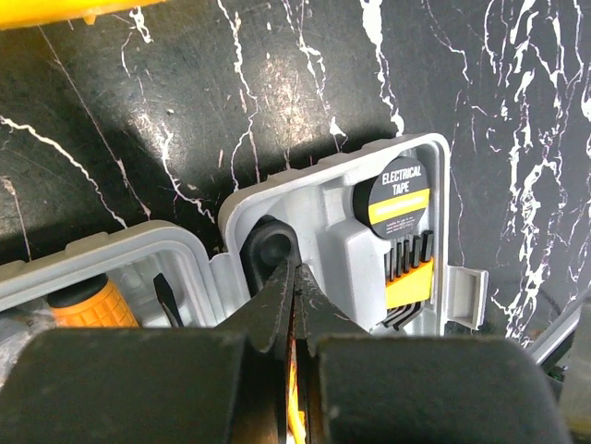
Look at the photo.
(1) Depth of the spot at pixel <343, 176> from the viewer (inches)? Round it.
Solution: 6in
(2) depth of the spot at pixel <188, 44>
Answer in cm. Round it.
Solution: 13cm
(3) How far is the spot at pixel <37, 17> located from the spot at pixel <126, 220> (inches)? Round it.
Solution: 3in
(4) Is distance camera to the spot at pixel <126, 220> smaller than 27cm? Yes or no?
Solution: yes
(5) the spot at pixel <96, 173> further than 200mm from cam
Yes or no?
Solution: no
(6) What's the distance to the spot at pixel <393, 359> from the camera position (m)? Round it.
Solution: 0.03m
